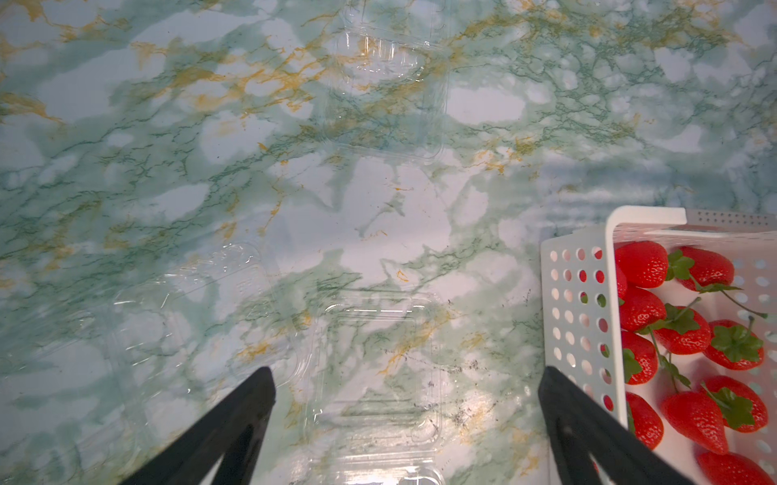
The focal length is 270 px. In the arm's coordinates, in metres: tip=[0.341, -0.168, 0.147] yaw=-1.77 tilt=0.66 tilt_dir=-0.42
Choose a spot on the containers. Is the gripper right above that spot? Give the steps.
Containers: at (373, 336)
Where the gripper would land: (373, 323)
Error right in the image ≈ 0.000 m
Error up in the image ≈ -0.010 m
Image right, in the arm's axes = (cos(yaw), sin(yaw)) = (cos(-1.77), sin(-1.77)) = (-0.198, -0.980)
Image up, in the arm's axes = (-sin(yaw), cos(yaw)) = (0.980, -0.198)
Move = error right · image right + error up · image up = 0.000 · (-0.198, -0.980) + (-0.010) · (0.980, -0.198) = (-0.010, 0.002) m
Target = tip + move = (0.341, -0.168) + (-0.010, 0.002) = (0.331, -0.166) m
Distance to move = √((-0.010)² + 0.002²) = 0.010 m
Lined up (within 0.02 m)? 0.010 < 0.02, so yes
